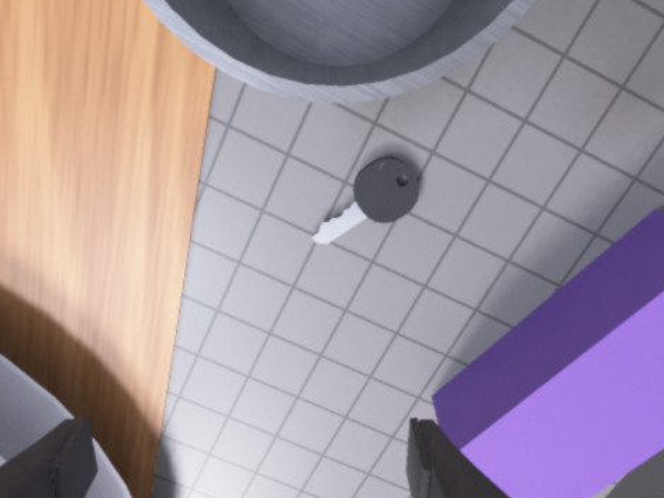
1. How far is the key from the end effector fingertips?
Approximately 110 mm.
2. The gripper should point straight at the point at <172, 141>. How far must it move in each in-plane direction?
About 35 mm left and 42 mm up.
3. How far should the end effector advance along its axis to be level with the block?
65 mm along the approach axis.
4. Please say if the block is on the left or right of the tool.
Pretty sure it's right.
